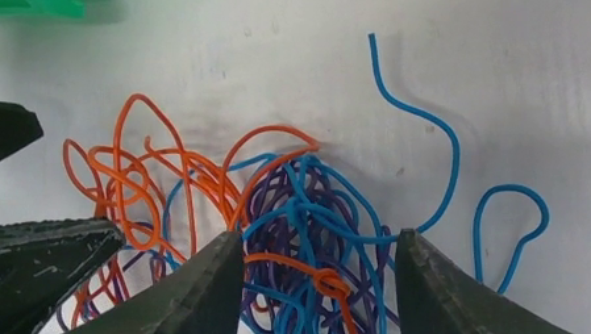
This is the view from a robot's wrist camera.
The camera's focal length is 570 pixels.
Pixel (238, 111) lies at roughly 8in from the camera.
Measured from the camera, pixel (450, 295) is 4in away.
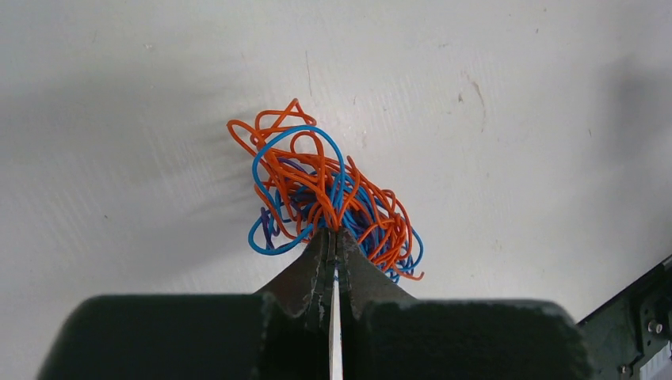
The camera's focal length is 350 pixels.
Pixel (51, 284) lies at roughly 6in from the camera.
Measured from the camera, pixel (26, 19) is 6in away.
